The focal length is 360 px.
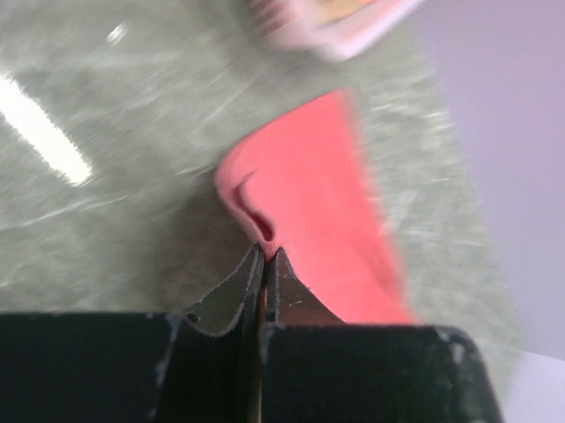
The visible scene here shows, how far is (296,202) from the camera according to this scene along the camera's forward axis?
15.24 inches

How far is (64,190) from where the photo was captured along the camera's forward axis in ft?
0.881

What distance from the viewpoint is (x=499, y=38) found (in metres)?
0.498

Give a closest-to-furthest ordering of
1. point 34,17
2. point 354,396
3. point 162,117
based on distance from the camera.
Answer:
point 354,396 → point 34,17 → point 162,117

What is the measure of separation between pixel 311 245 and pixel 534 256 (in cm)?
56.7

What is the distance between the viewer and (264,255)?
0.432ft

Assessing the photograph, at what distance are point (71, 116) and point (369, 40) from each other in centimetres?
26.4

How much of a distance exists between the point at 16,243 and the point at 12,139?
7.3 centimetres

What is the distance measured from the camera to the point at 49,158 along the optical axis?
0.262 meters

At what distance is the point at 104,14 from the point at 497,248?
31.37 inches

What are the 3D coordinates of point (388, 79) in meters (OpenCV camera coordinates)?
(0.157, -0.195, 0.523)

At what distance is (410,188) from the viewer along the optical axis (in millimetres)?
564

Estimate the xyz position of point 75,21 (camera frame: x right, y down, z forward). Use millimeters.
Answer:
(-159, -146, 271)

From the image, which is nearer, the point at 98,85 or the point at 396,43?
the point at 98,85

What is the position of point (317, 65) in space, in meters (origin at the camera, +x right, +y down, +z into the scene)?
(0.043, -0.178, 0.431)

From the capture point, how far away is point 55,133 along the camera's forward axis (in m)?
0.264

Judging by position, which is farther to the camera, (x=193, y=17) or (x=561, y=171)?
(x=561, y=171)

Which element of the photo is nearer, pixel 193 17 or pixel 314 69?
pixel 193 17

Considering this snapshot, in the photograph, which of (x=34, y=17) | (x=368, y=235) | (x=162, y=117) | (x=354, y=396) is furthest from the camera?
(x=368, y=235)

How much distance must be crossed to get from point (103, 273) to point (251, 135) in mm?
190

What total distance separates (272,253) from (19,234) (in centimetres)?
21.8

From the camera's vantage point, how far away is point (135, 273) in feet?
0.993

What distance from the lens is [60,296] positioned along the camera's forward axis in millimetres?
268
